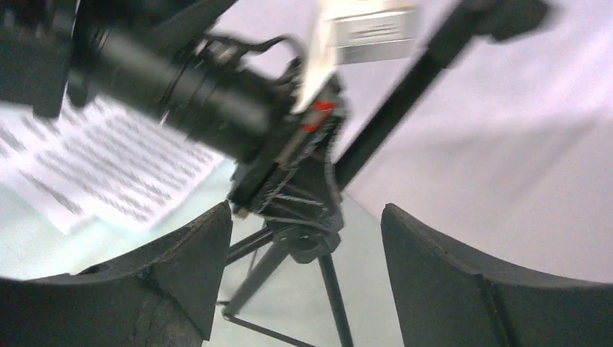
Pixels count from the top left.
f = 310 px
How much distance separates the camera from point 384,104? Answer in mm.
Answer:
207 mm
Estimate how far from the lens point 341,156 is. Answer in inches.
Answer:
9.2 in
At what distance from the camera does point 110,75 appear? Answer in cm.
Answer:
15.3 cm
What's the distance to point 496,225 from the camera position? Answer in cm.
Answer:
59.1 cm
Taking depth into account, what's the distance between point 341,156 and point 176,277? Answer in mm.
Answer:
165 mm
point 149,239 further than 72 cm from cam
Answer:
No
